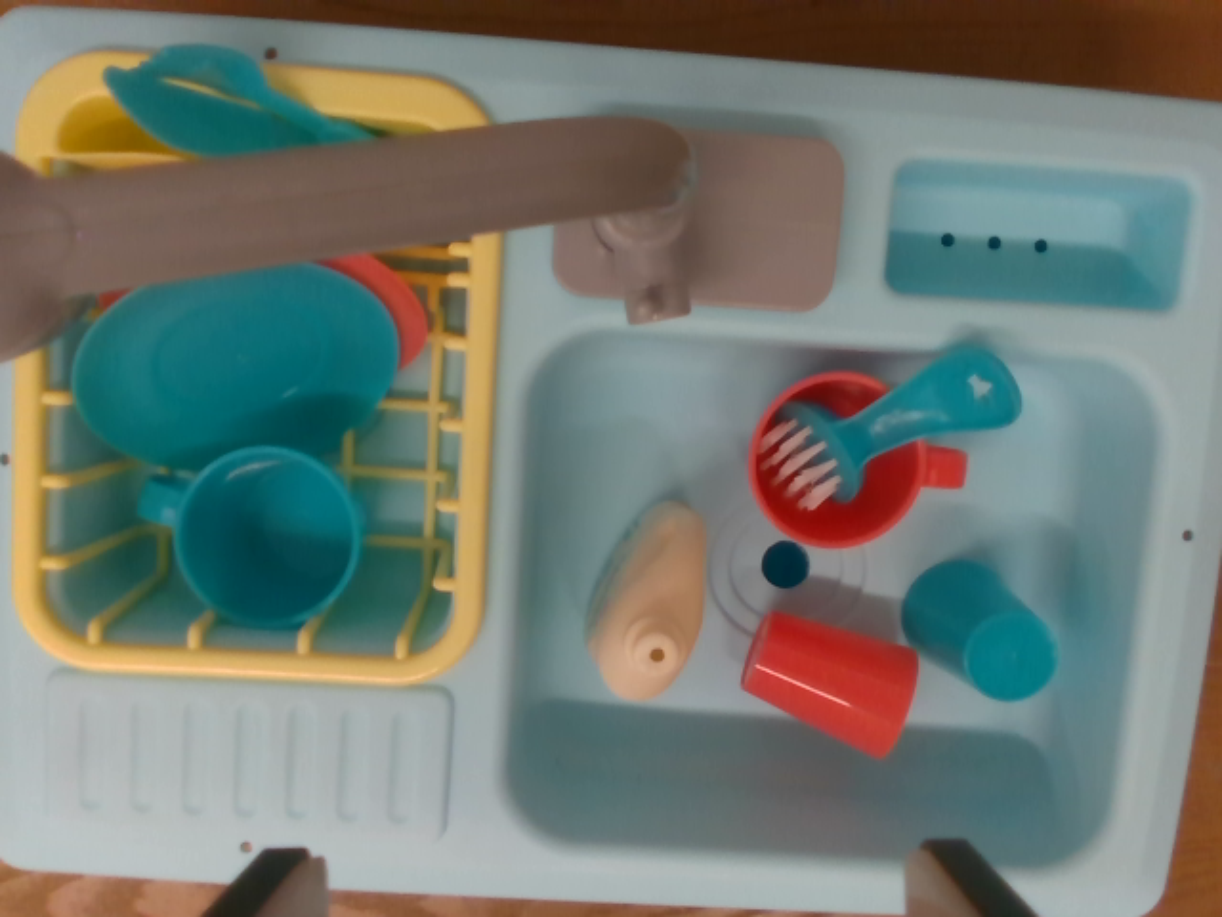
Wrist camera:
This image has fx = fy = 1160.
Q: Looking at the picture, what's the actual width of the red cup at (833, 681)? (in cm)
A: 3.6 cm
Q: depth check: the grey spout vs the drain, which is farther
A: the drain
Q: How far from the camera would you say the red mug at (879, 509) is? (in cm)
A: 39.5 cm
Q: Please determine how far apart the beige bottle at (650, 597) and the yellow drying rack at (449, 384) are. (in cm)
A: 11.6 cm
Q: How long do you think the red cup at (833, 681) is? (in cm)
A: 5.6 cm
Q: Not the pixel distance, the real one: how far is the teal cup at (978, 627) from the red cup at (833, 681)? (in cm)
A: 5.3 cm
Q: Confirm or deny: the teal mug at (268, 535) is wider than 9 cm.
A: nope
